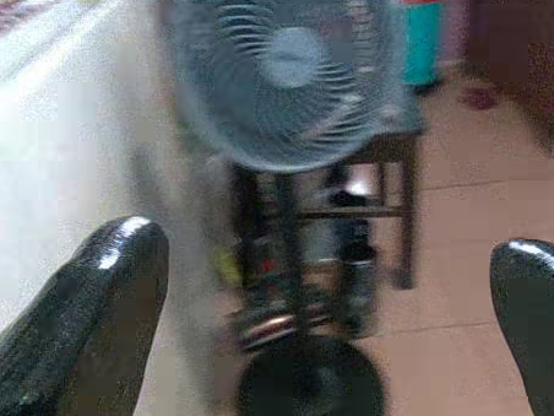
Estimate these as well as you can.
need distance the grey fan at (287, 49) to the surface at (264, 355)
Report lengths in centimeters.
64.1 centimeters
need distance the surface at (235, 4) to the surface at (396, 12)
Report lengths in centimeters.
16.3 centimeters
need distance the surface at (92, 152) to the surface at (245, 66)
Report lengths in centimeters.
17.1 centimeters
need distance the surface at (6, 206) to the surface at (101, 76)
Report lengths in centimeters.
25.2 centimeters
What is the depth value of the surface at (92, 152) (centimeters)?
49.0 centimeters
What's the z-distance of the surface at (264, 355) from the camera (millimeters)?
960 millimeters
